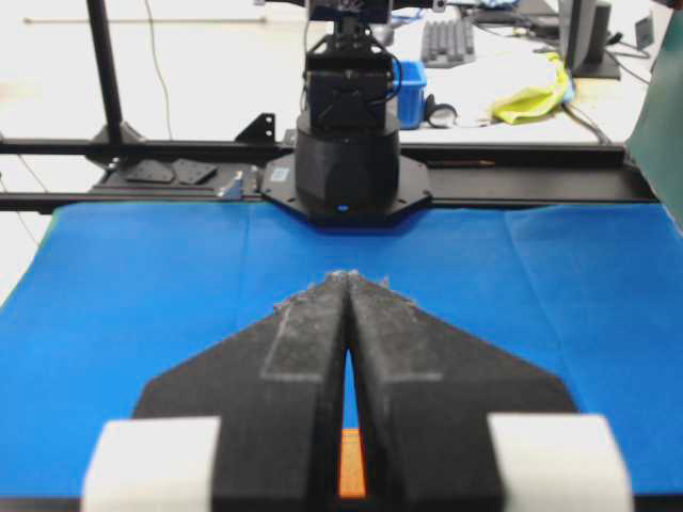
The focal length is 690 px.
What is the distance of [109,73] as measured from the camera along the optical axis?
81.1cm

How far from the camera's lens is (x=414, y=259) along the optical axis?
656 mm

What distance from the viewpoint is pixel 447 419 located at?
0.085 meters

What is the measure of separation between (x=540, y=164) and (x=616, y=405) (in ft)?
1.358

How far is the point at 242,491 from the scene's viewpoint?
0.077 m

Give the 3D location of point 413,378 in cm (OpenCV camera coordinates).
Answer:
(1.1, 1.6, 9.8)

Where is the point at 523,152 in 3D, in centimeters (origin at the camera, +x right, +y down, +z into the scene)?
(22.5, -13.8, 83.8)

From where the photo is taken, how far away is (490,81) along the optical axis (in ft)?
4.070

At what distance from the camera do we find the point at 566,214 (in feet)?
2.405

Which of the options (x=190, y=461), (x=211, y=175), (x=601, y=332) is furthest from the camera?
(x=211, y=175)

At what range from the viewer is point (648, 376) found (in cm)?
52.3

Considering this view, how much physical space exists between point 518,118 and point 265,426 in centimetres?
113.1

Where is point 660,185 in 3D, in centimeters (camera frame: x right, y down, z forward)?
(32.3, -8.1, 69.4)

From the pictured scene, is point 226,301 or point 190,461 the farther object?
point 226,301

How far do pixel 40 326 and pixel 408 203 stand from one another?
36.5 centimetres

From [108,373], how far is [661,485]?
38.6 cm

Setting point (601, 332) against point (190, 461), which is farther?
point (601, 332)

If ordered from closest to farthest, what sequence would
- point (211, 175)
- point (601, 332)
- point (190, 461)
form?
point (190, 461) → point (601, 332) → point (211, 175)

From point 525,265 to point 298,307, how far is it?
0.552 m

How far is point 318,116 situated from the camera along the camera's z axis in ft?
2.155

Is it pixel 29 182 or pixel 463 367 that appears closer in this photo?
pixel 463 367

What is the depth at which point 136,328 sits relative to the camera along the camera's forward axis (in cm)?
55.9

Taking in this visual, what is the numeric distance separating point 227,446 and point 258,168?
30.42 inches
